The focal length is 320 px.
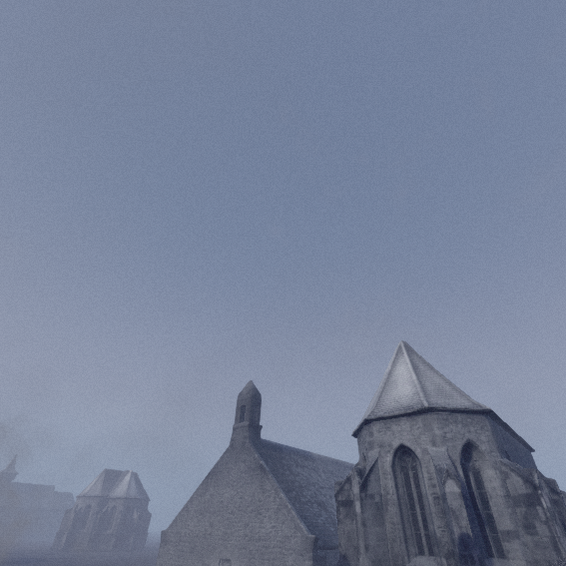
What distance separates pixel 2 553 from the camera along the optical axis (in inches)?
1886

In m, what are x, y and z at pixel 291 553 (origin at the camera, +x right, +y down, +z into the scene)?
(0.51, 14.57, 16.90)

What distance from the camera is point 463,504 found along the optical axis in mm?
10408

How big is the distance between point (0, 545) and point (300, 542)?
83.7 meters

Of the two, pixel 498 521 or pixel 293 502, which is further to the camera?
pixel 293 502

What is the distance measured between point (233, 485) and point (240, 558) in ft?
12.9

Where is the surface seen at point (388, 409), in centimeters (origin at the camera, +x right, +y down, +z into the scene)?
(481, 596, 1434)

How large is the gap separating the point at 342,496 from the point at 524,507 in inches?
288

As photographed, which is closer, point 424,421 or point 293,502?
point 424,421

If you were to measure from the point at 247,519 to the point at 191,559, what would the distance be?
5.31 metres

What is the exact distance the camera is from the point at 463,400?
14102mm

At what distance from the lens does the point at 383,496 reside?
1263 centimetres

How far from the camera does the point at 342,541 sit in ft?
46.4

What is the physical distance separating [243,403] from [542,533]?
1912cm

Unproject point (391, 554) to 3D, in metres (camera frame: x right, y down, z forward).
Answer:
(3.99, 10.08, 11.56)

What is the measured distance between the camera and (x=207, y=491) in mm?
23167

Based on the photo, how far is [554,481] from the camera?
1317 cm

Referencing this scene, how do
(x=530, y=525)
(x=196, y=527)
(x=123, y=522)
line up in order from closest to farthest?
(x=530, y=525), (x=196, y=527), (x=123, y=522)

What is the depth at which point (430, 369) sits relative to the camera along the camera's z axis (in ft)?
53.0

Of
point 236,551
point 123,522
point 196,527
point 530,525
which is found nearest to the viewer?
point 530,525

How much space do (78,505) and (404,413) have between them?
7078 centimetres

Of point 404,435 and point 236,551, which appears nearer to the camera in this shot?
point 404,435

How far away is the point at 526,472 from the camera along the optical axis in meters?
11.6
